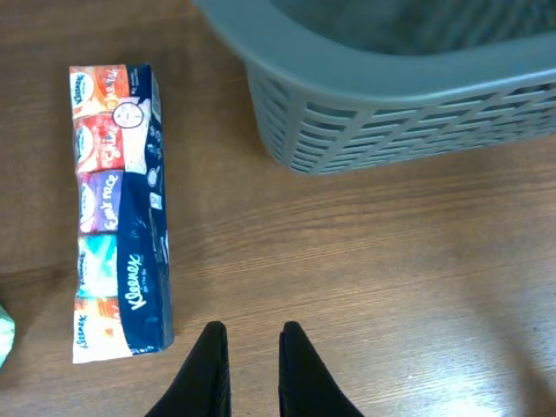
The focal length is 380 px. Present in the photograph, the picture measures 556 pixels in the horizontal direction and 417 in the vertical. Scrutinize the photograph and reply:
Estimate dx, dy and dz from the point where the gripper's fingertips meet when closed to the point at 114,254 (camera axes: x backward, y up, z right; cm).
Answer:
(-21.6, -0.4, -13.4)

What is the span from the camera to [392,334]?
37.5 centimetres

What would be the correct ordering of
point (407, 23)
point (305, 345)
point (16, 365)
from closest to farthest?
point (305, 345) → point (16, 365) → point (407, 23)

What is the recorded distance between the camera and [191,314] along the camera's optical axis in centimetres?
36.6

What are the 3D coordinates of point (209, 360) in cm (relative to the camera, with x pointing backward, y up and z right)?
(-7.1, -2.9, -1.3)

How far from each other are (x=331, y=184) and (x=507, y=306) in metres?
0.22

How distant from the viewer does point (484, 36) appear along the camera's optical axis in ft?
1.36

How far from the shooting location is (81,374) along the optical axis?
1.145 ft

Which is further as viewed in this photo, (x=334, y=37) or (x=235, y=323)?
(x=334, y=37)

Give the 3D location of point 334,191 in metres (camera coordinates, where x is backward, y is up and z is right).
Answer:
(-0.399, 0.018, 0.059)

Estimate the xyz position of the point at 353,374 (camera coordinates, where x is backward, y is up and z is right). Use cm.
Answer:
(-36.6, -16.2, 7.4)

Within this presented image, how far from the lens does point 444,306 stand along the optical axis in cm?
38.4

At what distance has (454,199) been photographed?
0.41 meters

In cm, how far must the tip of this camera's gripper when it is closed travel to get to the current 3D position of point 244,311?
28.5

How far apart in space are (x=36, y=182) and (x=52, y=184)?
0.056ft

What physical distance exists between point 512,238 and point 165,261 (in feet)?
1.19

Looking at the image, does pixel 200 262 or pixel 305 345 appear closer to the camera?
pixel 305 345

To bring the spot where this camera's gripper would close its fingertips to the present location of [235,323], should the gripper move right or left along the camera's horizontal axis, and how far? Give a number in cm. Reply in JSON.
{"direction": "left", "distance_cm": 3.9}

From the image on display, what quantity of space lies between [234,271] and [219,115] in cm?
16.8

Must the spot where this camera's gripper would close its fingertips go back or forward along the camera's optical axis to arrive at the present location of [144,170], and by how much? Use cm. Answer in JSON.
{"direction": "forward", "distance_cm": 24.4}

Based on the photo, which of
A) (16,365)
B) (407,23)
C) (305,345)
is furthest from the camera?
(407,23)

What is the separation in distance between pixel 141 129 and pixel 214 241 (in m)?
0.13

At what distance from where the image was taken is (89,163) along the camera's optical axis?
32.7 centimetres

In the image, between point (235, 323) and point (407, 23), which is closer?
point (235, 323)

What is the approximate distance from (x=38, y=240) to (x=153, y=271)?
14.2 cm

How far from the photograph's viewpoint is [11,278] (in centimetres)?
36.1

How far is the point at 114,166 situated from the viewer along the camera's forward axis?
1.078 ft
